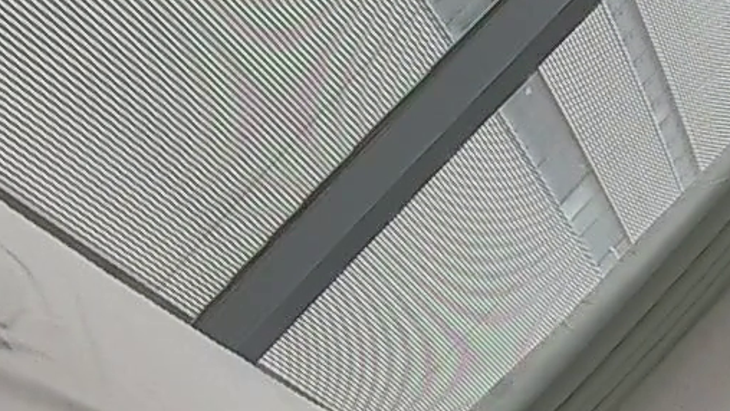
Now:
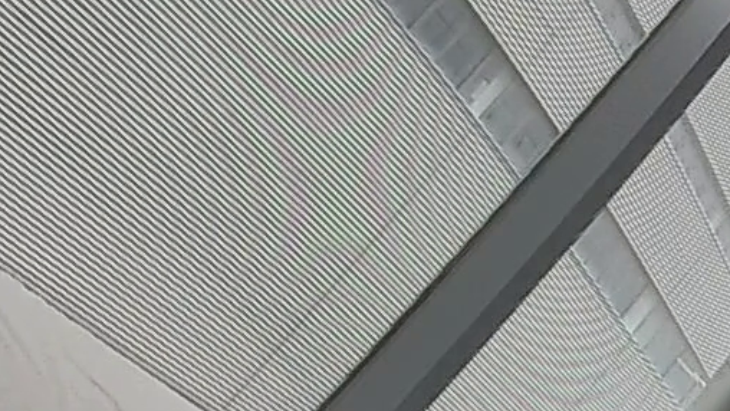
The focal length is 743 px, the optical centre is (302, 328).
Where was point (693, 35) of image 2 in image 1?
out of view
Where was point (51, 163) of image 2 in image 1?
out of view
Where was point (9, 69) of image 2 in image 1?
out of view
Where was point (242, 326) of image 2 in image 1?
[155, 199]
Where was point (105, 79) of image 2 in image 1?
out of view
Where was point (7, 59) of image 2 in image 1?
out of view
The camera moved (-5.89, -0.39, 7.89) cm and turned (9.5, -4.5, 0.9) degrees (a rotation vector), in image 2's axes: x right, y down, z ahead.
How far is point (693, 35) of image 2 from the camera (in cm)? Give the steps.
In image 1: out of view, so can't triangulate
Depth ≈ 140.8 cm
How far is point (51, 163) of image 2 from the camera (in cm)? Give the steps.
In image 1: out of view, so can't triangulate
Depth ≈ 108.6 cm
